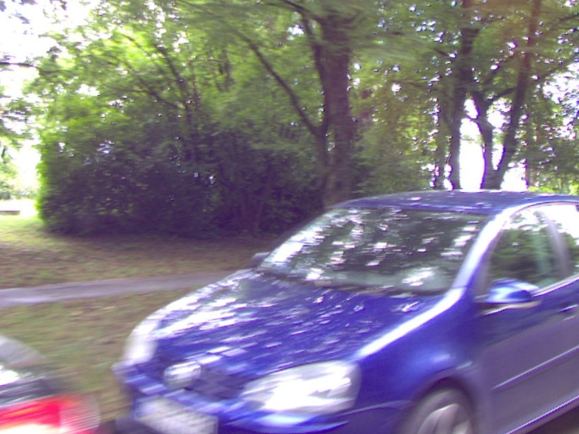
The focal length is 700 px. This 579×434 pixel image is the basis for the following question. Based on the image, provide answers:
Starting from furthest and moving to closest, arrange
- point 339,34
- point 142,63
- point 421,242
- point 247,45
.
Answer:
point 142,63, point 247,45, point 339,34, point 421,242

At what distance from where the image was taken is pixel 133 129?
17789 millimetres

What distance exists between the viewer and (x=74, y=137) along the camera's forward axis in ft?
54.0

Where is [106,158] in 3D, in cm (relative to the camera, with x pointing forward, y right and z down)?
(1641, -439, -133)

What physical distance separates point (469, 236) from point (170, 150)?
55.8 ft

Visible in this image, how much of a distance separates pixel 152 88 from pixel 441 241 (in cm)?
1510

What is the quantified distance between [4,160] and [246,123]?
47.7m

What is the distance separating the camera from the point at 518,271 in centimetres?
485

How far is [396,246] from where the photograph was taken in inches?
178

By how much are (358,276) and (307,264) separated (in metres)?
1.02

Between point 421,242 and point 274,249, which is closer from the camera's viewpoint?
point 274,249

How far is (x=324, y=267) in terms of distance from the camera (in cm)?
487

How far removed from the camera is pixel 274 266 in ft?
15.5

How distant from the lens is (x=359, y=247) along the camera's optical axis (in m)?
5.41

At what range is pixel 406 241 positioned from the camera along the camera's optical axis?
5420mm

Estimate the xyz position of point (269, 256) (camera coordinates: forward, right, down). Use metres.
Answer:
(4.72, -0.14, 0.25)

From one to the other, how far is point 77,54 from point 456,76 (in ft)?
33.2

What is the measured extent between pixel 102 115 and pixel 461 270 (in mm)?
14152

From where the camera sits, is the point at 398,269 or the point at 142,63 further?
the point at 142,63

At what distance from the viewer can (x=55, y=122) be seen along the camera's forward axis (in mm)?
17390

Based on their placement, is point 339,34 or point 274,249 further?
point 339,34

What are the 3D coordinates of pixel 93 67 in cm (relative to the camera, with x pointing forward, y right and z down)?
(1872, -539, -397)

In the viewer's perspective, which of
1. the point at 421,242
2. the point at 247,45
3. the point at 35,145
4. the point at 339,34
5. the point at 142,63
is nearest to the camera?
the point at 421,242
